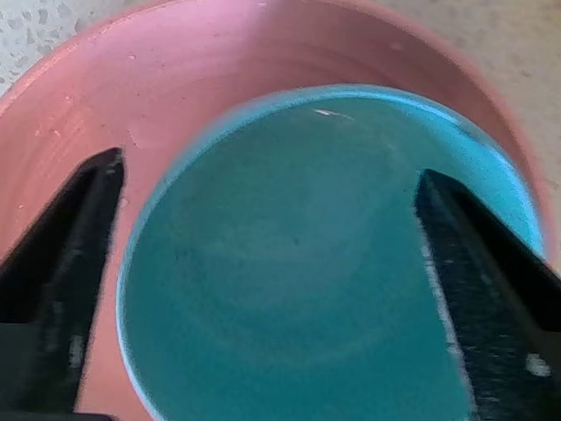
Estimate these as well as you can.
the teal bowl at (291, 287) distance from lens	195 millimetres
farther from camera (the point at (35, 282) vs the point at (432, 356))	The point at (432, 356)
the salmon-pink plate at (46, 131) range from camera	159 millimetres
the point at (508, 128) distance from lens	178 millimetres
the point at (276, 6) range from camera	159 millimetres
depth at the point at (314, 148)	183 millimetres
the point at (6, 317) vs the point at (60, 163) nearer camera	The point at (6, 317)
